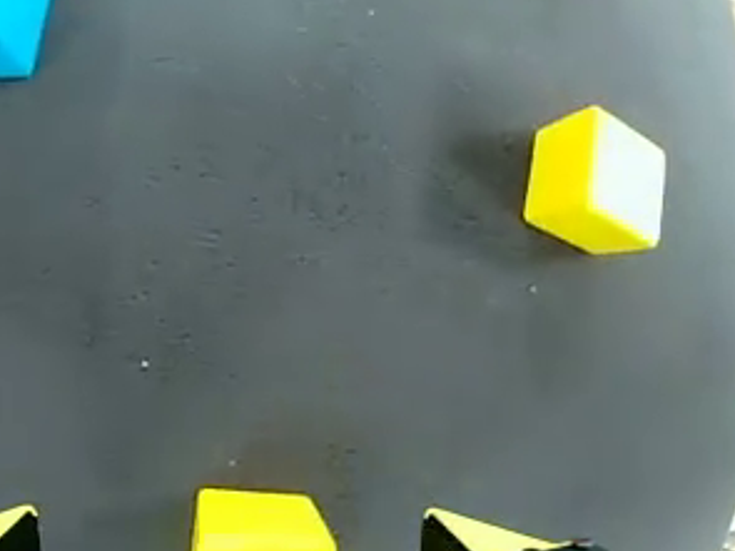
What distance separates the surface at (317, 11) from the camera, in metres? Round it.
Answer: About 0.14 m.
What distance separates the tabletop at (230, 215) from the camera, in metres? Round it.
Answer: About 0.13 m.
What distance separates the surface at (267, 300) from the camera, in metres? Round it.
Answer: About 0.13 m.
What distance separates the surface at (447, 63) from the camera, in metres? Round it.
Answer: About 0.15 m.
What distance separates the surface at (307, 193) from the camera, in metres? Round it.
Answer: About 0.13 m.
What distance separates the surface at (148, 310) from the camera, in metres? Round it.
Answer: About 0.12 m.
